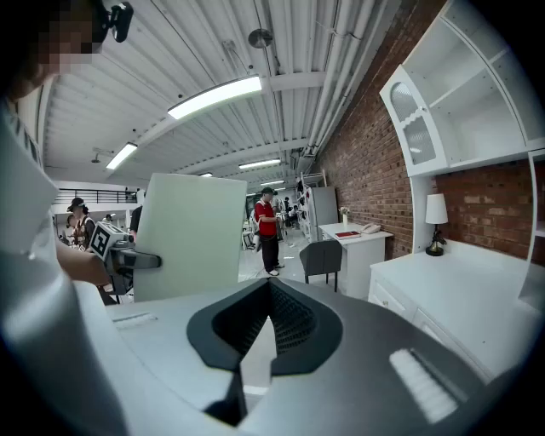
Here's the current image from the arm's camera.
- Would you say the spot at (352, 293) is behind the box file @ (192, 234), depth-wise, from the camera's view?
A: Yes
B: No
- A
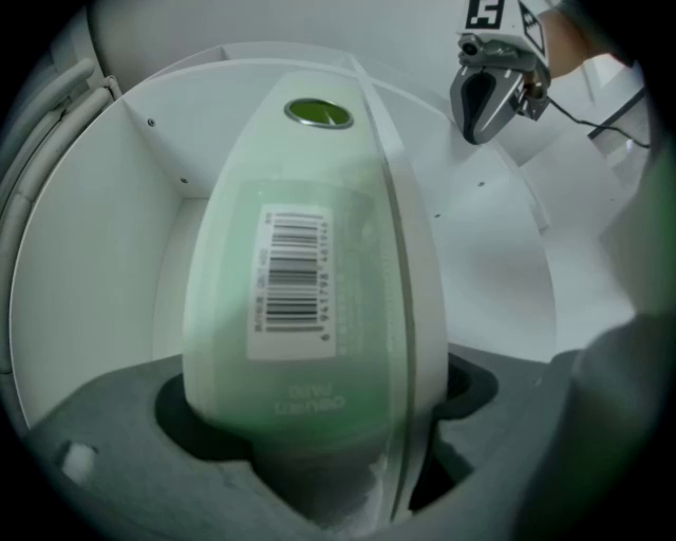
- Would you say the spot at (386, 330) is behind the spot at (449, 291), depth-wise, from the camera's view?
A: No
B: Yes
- A
